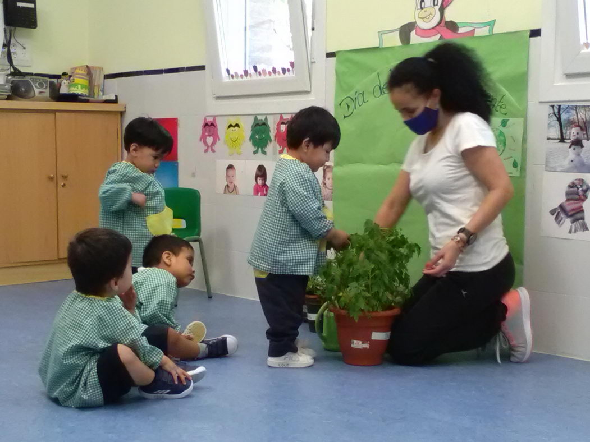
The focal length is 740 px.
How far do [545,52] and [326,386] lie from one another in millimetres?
1571

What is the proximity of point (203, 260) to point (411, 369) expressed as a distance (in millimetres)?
1749

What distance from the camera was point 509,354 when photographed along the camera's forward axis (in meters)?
2.99

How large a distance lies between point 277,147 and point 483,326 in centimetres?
163

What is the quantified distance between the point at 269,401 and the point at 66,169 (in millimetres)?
2828

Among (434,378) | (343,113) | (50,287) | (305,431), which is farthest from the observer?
(50,287)

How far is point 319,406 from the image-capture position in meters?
2.34

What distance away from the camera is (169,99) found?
4.61m

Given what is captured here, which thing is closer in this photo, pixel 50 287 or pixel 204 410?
pixel 204 410

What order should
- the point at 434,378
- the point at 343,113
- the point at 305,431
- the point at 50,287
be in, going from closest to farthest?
the point at 305,431
the point at 434,378
the point at 343,113
the point at 50,287

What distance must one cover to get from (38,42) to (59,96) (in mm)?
567

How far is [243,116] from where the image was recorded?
13.7 ft

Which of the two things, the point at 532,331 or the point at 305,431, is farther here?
the point at 532,331

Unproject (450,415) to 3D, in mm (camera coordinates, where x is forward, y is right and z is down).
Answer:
(2271, 479, 599)

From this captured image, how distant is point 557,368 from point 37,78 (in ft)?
11.9

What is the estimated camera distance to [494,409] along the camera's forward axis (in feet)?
7.68

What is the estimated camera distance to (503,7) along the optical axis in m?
3.04

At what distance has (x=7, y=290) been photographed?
4.32m

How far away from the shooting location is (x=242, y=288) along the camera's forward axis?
4.25m

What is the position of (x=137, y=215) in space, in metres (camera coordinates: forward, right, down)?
(3.36, -0.72, -0.03)

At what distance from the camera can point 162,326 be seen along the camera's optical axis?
8.66 feet

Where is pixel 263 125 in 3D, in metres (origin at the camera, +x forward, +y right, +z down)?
(4.06, -0.18, -0.53)

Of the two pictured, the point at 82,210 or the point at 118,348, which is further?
the point at 82,210
